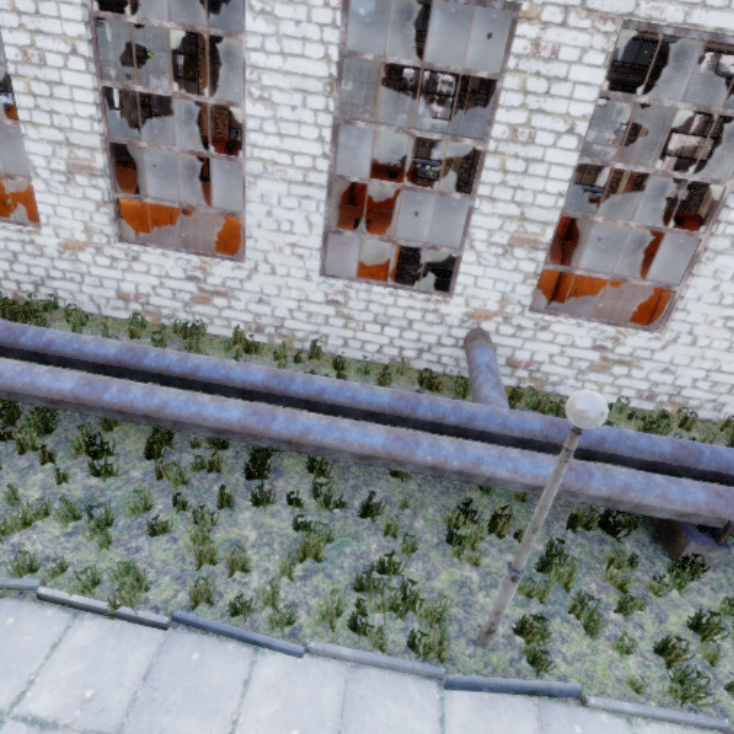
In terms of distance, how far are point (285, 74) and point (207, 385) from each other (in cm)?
562

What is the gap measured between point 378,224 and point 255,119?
181 inches

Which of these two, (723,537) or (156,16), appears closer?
(723,537)

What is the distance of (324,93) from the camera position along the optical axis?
8231 millimetres

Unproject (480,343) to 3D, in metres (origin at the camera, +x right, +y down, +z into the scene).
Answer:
(2.31, -0.48, 9.45)

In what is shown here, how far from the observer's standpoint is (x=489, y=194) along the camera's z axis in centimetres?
872

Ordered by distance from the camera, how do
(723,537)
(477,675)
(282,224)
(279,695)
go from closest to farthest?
(279,695)
(477,675)
(723,537)
(282,224)

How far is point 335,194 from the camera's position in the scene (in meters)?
20.3

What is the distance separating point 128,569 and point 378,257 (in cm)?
931

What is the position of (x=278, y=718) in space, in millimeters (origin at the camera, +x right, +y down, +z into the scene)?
(-852, 3382, 4550)

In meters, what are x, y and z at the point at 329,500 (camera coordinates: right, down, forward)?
(-0.54, 1.90, 6.67)

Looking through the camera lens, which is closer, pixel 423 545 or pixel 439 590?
pixel 439 590

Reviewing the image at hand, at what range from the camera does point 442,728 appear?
4644 millimetres

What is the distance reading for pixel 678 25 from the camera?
7.18 meters

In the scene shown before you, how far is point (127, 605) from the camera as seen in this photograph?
517 centimetres

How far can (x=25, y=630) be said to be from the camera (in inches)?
195

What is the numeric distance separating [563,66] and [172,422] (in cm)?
838

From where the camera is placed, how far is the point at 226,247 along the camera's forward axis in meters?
12.9

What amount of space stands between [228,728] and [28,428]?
507 cm

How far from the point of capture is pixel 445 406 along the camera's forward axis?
729cm

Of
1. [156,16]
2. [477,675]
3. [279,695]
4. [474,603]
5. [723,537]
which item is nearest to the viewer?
[279,695]

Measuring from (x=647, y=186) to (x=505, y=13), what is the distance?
22.0m

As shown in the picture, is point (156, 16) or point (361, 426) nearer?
point (361, 426)
